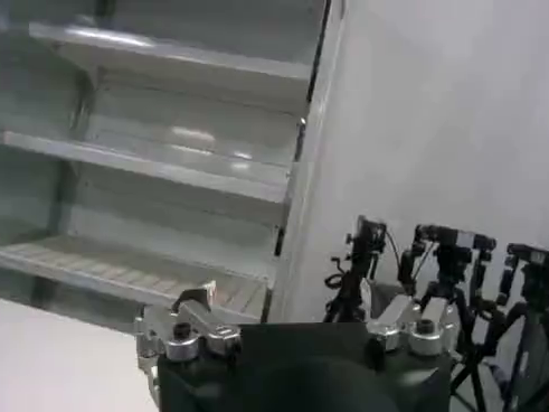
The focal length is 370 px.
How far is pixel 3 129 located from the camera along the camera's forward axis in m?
1.17

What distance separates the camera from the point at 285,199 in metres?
0.90

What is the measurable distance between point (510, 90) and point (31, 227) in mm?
1911

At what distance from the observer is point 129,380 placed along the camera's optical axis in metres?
0.54

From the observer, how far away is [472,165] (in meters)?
1.48

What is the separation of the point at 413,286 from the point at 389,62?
0.92 metres

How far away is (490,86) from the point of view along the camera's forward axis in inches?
57.29

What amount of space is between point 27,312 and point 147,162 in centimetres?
51.7

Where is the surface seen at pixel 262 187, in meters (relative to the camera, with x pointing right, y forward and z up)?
(-0.033, 1.021, 0.050)

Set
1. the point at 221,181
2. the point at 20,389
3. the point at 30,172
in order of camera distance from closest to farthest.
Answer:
1. the point at 20,389
2. the point at 221,181
3. the point at 30,172

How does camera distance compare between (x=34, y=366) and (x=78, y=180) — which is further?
(x=78, y=180)

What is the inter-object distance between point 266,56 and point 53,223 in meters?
1.06

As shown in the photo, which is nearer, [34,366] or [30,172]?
[34,366]

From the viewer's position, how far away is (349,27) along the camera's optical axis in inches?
59.72

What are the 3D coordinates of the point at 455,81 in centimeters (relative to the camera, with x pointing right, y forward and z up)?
(72.9, 147.1, 50.0)

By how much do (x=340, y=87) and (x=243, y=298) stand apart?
0.93m

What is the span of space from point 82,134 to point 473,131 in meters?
1.57

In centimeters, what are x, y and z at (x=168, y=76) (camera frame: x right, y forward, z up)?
(-38.3, 135.3, 46.6)

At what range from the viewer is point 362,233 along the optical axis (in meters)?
1.08

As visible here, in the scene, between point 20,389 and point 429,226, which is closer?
point 20,389

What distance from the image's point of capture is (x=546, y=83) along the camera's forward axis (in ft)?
4.68

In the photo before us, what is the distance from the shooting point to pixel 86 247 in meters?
1.39

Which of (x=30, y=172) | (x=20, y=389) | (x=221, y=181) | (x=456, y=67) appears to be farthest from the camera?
(x=456, y=67)
